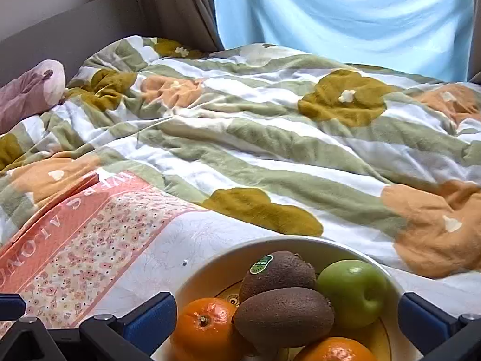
length the kiwi seen at column 291, row 317 please
Report lengths in cm. 7
So how far away from us is the pink soft toy seen at column 38, row 90 in this picture in cm? 86
What depth does the camera see the flowered quilt seen at column 474, row 188 at in cm? 62
From where this photo was taken, how far away is the kiwi seen at column 291, row 317 in cm? 21
Estimate the distance that separates the pink soft toy seen at column 38, row 90 and the kiwi seen at column 291, row 317. Report lengths in cm. 113
